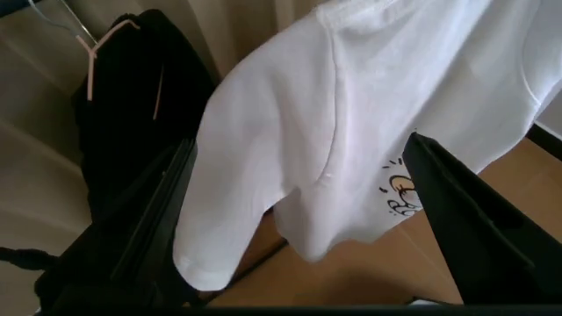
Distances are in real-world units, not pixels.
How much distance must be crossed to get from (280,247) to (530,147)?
129.4 centimetres

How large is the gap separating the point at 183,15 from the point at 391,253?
1.172 metres

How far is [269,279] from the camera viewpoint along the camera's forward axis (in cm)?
123.7

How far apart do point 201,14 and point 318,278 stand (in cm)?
108.0

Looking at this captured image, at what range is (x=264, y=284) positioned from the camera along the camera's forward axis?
1.230m

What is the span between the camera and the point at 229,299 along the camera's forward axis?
121.7cm

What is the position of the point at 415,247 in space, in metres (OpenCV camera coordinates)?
(0.586, 0.393, 1.223)

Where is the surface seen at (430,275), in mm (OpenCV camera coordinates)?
(620, 491, 1163)

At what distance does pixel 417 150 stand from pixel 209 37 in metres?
0.634

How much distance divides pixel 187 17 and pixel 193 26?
27 millimetres

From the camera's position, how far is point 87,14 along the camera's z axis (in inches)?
18.65

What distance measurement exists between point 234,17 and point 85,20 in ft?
1.076

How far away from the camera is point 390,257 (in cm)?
121.6

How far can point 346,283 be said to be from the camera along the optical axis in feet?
3.907

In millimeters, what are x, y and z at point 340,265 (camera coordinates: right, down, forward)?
(261, 474, 1229)

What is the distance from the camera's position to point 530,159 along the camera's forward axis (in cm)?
133.8

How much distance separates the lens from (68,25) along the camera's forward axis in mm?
461

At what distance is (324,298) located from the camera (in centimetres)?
117.6
